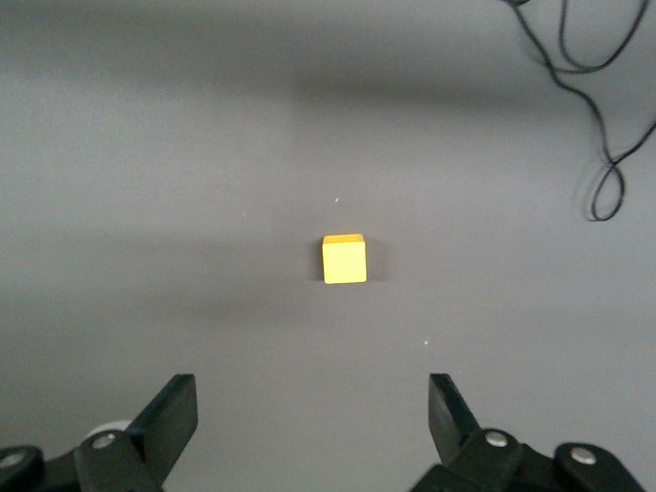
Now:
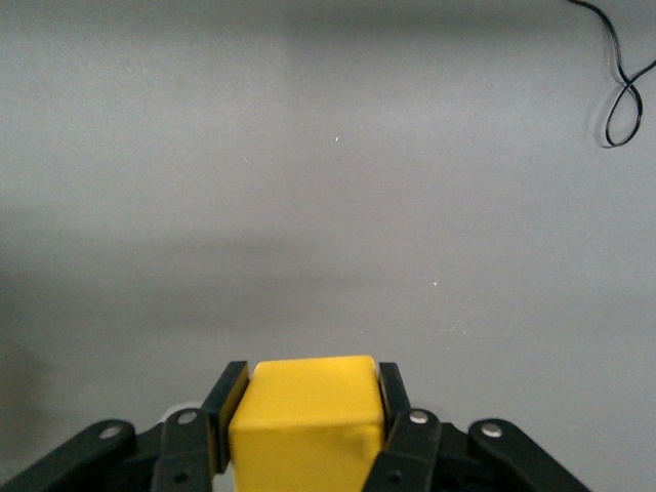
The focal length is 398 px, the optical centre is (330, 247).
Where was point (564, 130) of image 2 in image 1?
[553, 203]
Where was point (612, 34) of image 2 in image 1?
[598, 119]
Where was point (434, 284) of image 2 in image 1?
[425, 343]
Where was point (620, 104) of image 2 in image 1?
[605, 182]
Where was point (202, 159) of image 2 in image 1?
[200, 211]
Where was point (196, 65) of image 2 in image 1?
[200, 119]
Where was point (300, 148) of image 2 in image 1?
[300, 205]
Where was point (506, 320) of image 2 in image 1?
[493, 379]
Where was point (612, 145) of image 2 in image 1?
[597, 219]
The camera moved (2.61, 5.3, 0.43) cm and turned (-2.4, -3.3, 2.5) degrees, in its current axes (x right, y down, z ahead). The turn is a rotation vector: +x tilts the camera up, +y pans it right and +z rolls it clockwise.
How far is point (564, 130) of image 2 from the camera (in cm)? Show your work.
Match in image 1: (553, 203)
Lens distortion: small
Corrected for the turn = (553, 203) rotated by (2.4, 3.3, -2.5) degrees = (583, 174)
Disparity in y = 174 - 130 = 44 px
Pixels from centre = 174 - 247 = -73 px
Depth = (focal length * move down - pixels from centre * move ahead) / disparity = (398 * 5.3 - (-73) * 0.43) / 44 = (2109.4 - (-31.39)) / 44 = 2140.79 / 44 = 48.7 cm
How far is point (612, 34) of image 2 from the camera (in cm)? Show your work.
Match in image 1: (598, 119)
Lens distortion: small
Corrected for the turn = (598, 119) rotated by (2.4, 3.3, -2.5) degrees = (631, 82)
Disparity in y = 82 - 34 = 48 px
Pixels from centre = 82 - 247 = -165 px
Depth = (focal length * move down - pixels from centre * move ahead) / disparity = (398 * 5.3 - (-165) * 0.43) / 48 = (2109.4 - (-70.95)) / 48 = 2180.35 / 48 = 45.4 cm
